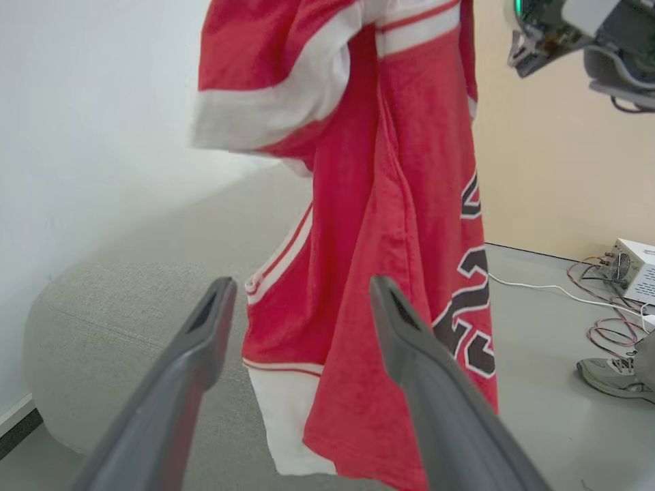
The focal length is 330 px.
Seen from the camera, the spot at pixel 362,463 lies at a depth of 229mm.
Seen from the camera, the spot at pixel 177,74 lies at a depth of 710mm.
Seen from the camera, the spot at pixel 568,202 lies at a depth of 1411mm.
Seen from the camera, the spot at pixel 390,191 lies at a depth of 191mm.
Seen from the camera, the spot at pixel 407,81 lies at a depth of 182mm.
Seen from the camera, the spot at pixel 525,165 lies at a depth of 1415mm.
